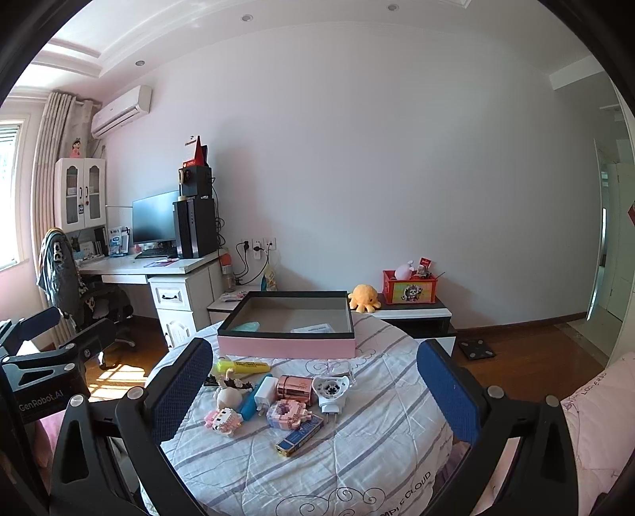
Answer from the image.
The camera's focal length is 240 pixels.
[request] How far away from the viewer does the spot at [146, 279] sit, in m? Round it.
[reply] About 1.23 metres.
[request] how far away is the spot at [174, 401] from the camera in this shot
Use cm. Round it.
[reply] About 7 centimetres.
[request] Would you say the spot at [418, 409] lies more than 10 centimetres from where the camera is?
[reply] Yes.
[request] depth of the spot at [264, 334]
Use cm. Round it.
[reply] About 46 centimetres.
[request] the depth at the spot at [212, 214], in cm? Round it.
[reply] About 153 centimetres.
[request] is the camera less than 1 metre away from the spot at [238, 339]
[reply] Yes.
